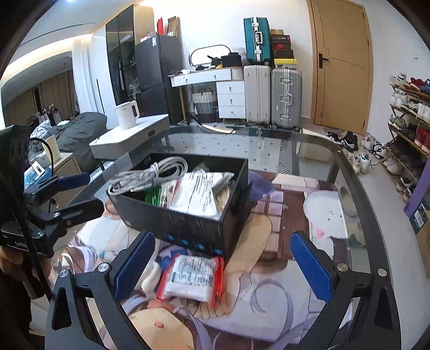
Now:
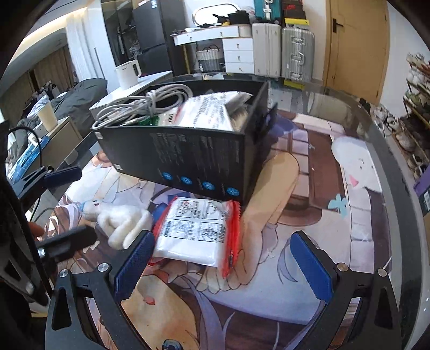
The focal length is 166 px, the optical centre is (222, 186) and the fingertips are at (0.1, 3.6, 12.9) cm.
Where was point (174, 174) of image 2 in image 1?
[175, 237]
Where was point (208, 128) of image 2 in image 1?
[200, 212]
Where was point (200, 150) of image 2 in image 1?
[194, 225]
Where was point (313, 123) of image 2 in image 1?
[290, 183]
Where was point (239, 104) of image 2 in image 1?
[223, 184]
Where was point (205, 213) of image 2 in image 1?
[199, 267]
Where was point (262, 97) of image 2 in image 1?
[243, 172]
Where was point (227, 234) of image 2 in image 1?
[214, 281]
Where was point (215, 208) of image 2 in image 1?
[205, 263]
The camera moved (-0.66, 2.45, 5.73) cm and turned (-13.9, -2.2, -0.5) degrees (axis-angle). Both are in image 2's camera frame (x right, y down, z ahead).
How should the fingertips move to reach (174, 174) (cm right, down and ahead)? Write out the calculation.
In image 1: (175, 237)
Lens distortion: too large to triangulate
Estimated depth ≈ 14.5 cm
Right of the camera ≈ -4.4 cm
Down from the camera ≈ -1.1 cm
Offset = (right, down, depth) - fingertips = (-4.4, -1.1, 14.5) - (0.1, 3.6, 12.9) = (-4.5, -4.7, 1.6) cm
Between the fingers? no
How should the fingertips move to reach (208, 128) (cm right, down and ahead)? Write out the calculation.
In image 1: (200, 212)
Lens distortion: too large to triangulate
Estimated depth ≈ 13.0 cm
Right of the camera ≈ -1.2 cm
Down from the camera ≈ -4.8 cm
Offset = (right, down, depth) - fingertips = (-1.2, -4.8, 13.0) - (0.1, 3.6, 12.9) = (-1.3, -8.4, 0.1) cm
Between the fingers? no
